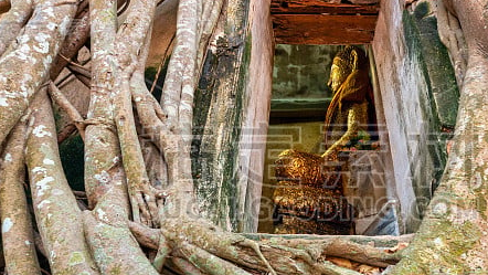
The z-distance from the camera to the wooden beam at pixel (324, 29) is 3015 millimetres.
